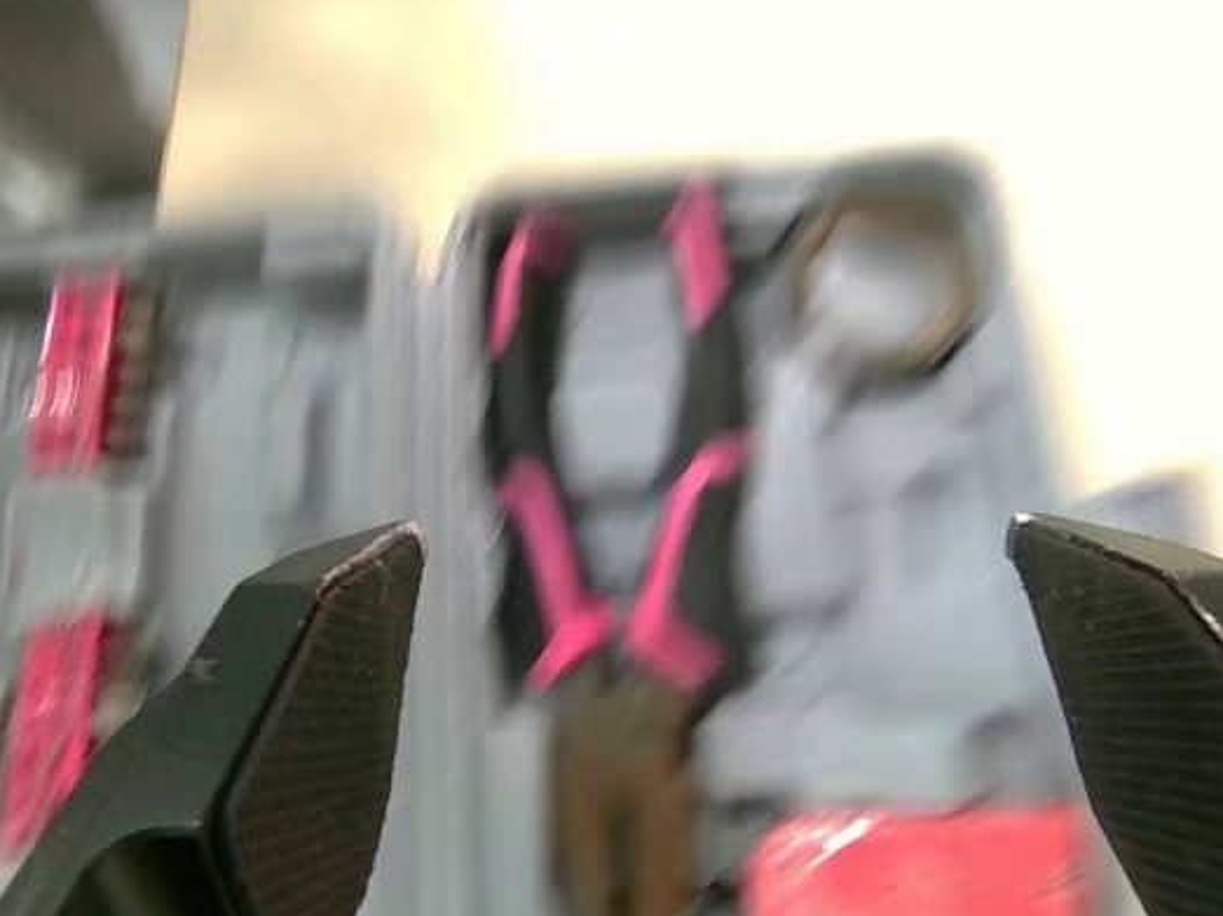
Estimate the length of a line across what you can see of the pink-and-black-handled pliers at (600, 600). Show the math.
Real size ≈ 4.7 cm
Edge pixels: (503, 608), (734, 589)
Size in pixels = √((734 − 503)² + (608 − 589)²) = 232 px
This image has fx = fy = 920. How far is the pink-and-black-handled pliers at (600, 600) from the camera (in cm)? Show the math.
Distance = focal length × real size ÷ size in pixels = 920 × 4.7 ÷ 232 = 18.6 cm
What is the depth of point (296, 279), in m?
0.21
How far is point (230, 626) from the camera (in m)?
0.07
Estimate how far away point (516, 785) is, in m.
0.17
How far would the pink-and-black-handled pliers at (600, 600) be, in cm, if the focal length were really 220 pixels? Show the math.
Distance = focal length × real size ÷ size in pixels = 220 × 4.7 ÷ 232 = 4.5 cm
